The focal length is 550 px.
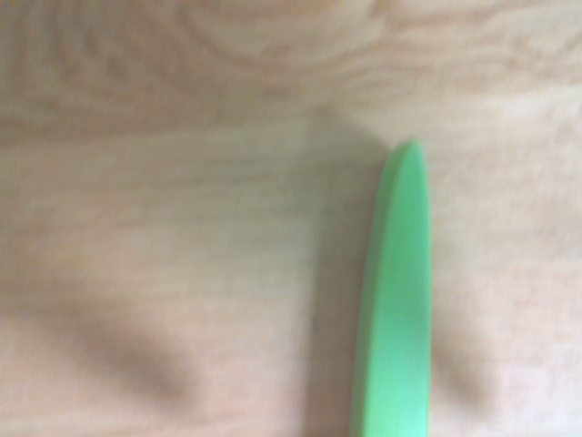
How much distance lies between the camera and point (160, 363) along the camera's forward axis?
168mm

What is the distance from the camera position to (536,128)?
0.544ft

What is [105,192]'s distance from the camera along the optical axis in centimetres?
16.8

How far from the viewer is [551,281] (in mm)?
166

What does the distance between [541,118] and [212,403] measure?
0.131 m

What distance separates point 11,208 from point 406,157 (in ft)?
0.389

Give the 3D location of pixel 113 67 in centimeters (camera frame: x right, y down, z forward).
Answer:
(-5.4, -4.4, 16.7)

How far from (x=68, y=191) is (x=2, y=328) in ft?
0.151

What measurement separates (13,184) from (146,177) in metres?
0.040

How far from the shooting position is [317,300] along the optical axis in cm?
16.7

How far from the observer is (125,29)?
0.548 ft

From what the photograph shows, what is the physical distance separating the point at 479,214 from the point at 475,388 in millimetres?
52

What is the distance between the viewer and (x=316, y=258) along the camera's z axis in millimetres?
167

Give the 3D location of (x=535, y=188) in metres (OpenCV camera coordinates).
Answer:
(0.072, -0.007, 0.166)

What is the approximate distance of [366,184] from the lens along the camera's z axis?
16.7 cm

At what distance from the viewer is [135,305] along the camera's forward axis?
0.168 metres

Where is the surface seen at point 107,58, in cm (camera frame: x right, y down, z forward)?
(-5.5, -4.7, 16.7)
